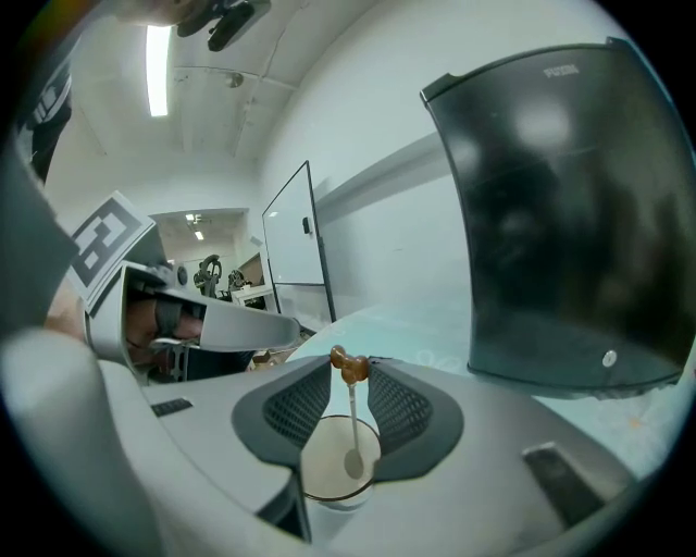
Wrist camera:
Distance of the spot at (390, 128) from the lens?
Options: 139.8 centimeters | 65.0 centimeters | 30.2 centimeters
65.0 centimeters
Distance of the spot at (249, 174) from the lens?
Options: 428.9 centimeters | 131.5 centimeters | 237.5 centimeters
237.5 centimeters
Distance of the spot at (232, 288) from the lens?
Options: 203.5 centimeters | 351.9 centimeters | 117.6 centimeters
351.9 centimeters
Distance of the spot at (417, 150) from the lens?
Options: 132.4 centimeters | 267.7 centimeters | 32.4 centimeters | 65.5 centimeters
65.5 centimeters
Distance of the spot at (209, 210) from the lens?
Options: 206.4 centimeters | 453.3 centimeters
206.4 centimeters
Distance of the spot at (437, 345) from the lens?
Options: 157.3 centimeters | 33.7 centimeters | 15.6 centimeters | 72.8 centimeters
33.7 centimeters
